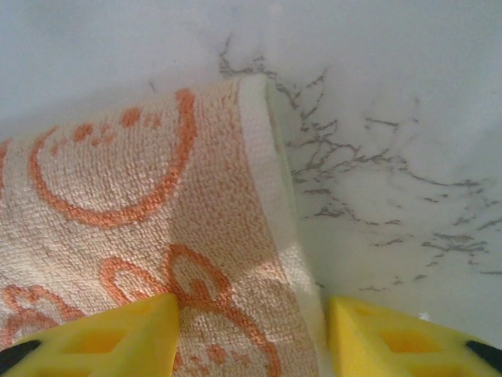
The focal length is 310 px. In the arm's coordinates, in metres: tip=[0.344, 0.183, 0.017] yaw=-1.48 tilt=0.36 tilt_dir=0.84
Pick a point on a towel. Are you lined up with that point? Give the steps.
Towel: pixel (138, 202)
Spot straight below the gripper: (252, 310)
Gap right in the picture: about -0.029 m
Gap up in the picture: about 0.034 m
Picture right, in the arm's axes = (cos(yaw), sin(yaw)) = (cos(-1.48), sin(-1.48)) = (0.091, -0.996)
Picture up, in the arm's axes = (-sin(yaw), cos(yaw)) = (0.996, 0.091)
Move = gap right * picture right + gap up * picture up = -0.029 * (0.091, -0.996) + 0.034 * (0.996, 0.091) = (0.031, 0.032) m
Target = tip + move = (0.344, 0.183) + (0.031, 0.032) = (0.375, 0.215) m
Distance to move = sqrt(0.031^2 + 0.032^2) = 0.045 m
Lined up (within 0.02 m)? 0.045 >= 0.02, so no
